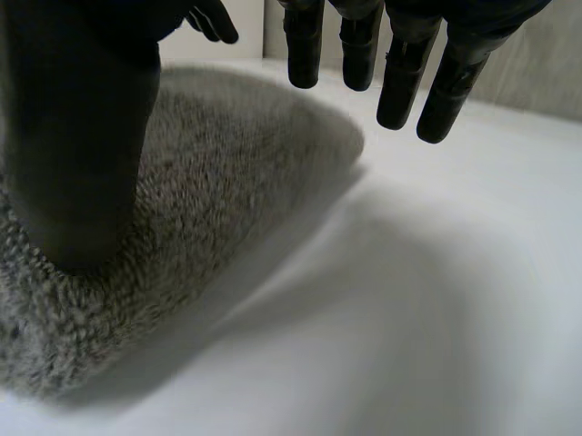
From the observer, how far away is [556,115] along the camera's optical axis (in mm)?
525

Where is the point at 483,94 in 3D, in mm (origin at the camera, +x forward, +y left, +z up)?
(586, -323, 200)

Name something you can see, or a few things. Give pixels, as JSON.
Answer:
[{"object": "towel", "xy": [228, 173]}]

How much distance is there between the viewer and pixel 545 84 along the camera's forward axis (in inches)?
20.62

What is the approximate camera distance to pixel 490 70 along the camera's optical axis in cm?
56.9

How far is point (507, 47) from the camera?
1.781 ft

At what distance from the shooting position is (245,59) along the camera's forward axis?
2.854ft

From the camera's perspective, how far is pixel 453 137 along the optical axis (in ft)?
1.32

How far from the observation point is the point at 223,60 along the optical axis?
840 mm

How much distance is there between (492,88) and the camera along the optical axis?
0.57m
